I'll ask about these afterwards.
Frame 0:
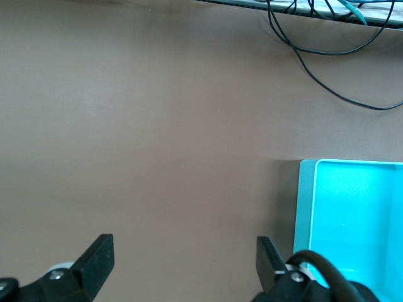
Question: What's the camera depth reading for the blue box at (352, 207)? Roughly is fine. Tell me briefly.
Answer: Maybe 56 centimeters.

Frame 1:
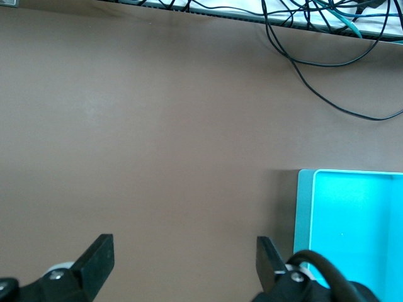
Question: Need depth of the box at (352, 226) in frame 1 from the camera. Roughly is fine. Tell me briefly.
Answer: Its depth is about 56 centimeters.

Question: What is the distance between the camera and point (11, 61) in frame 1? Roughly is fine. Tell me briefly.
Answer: Estimated at 56 centimeters.

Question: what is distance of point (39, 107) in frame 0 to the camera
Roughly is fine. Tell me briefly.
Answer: 56 centimeters.

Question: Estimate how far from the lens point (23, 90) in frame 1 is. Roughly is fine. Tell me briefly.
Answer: Estimated at 56 centimeters.

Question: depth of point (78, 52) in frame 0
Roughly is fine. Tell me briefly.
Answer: Depth: 55 centimeters.

